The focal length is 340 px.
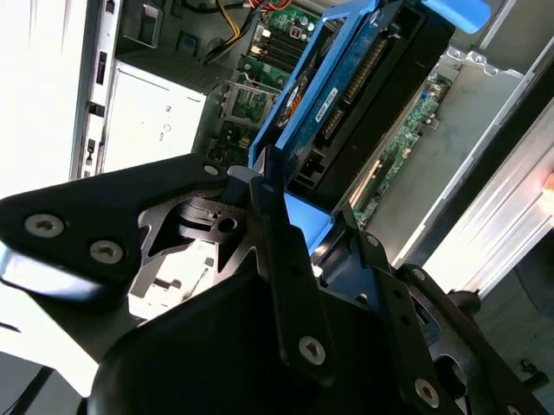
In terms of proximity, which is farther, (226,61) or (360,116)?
(226,61)

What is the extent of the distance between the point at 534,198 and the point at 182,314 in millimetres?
593

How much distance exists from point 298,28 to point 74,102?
0.817ft

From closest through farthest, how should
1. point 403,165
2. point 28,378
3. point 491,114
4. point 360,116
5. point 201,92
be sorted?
point 360,116 → point 201,92 → point 491,114 → point 403,165 → point 28,378

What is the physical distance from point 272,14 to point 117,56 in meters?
0.187

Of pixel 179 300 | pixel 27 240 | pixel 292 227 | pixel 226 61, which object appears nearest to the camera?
pixel 27 240

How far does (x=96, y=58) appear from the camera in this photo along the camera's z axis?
10.80 inches

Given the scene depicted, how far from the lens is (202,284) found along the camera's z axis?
59.6 cm

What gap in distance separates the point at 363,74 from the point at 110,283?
0.109m

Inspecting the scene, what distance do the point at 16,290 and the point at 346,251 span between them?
0.102 metres

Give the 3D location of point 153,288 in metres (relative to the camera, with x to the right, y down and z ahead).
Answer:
(-0.212, 0.144, 0.594)

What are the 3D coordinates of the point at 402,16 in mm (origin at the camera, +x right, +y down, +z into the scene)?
(43, -65, 116)

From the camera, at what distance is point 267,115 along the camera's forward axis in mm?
437

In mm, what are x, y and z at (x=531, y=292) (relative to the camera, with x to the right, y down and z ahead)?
(550, 187, 727)

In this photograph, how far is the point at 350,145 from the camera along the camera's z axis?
13.4cm

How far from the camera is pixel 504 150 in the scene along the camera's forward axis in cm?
28.8

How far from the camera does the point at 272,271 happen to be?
0.080 m

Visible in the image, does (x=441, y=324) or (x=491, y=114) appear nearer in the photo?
(x=441, y=324)

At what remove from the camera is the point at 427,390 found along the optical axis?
0.234 ft

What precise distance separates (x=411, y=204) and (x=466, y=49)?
0.619 ft

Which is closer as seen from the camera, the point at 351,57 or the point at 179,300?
the point at 351,57

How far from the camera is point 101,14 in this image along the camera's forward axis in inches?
10.18

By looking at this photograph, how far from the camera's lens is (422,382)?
0.238 ft
